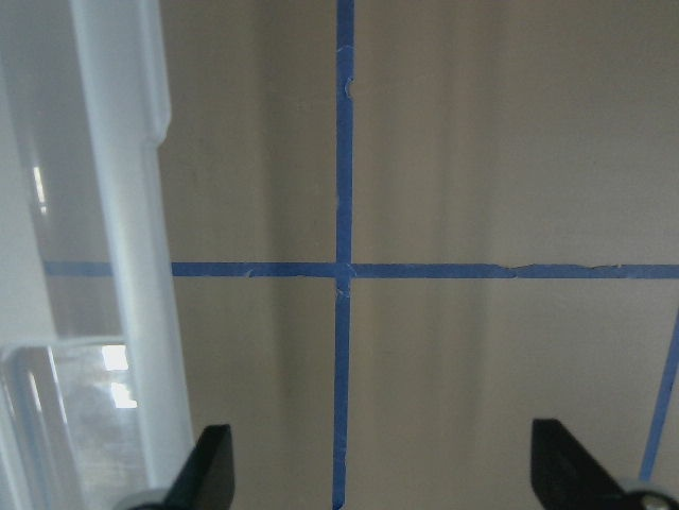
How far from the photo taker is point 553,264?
1.087 feet

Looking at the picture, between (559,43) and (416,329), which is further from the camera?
(416,329)

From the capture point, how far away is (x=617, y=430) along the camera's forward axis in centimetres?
37.2

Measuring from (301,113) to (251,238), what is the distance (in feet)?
0.282

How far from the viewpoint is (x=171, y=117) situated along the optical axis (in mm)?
296

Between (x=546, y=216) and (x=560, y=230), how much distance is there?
1.4cm

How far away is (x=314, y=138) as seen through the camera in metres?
0.302

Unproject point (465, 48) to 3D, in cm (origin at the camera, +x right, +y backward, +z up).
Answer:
(7.1, -29.0, 12.0)

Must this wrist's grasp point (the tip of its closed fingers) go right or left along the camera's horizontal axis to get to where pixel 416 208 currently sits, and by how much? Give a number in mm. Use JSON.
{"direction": "right", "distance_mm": 35}

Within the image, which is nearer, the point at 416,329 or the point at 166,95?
the point at 166,95

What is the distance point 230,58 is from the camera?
0.288m

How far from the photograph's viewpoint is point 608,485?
0.362 feet

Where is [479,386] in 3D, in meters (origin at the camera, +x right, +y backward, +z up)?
(0.097, -0.358, -0.098)

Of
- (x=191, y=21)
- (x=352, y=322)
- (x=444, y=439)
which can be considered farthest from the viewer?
(x=444, y=439)

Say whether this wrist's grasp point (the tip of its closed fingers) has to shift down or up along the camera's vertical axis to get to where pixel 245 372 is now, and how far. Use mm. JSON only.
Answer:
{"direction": "down", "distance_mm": 26}

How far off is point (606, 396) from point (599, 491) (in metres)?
0.293

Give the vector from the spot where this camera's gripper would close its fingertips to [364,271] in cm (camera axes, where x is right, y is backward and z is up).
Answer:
(0.2, -16.9, 4.7)

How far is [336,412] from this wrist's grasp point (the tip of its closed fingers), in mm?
210

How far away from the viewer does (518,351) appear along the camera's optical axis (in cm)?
35.0

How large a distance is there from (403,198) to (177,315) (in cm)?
17.1

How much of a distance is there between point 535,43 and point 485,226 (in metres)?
0.114

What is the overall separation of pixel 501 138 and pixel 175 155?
0.202 meters

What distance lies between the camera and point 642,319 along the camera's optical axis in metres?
0.345

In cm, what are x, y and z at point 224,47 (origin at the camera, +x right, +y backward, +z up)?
(-7.1, -28.6, 11.9)

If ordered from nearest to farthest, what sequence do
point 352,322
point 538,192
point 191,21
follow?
1. point 191,21
2. point 538,192
3. point 352,322

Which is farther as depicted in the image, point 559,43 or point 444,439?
point 444,439

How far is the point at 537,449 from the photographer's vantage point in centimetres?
14.1
